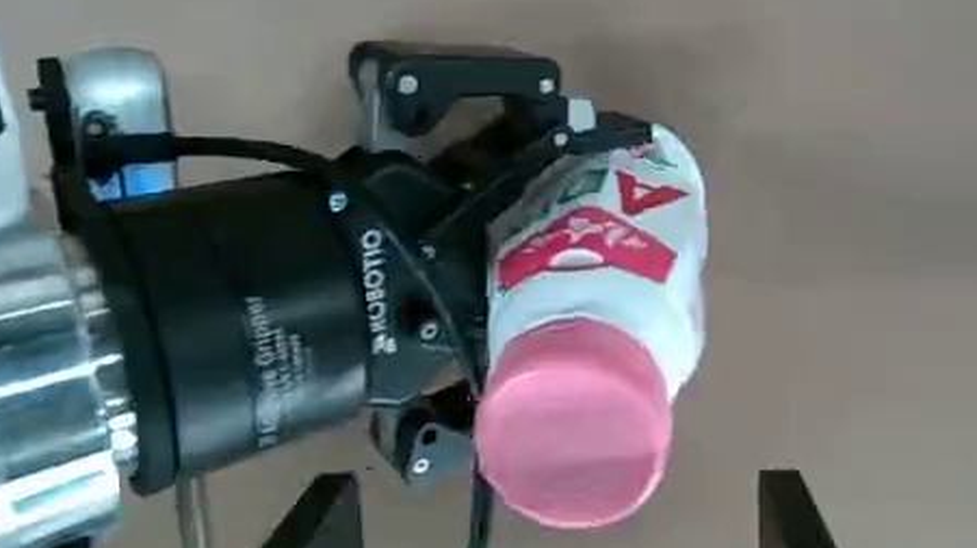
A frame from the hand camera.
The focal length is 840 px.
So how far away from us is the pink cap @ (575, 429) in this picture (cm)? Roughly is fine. 17
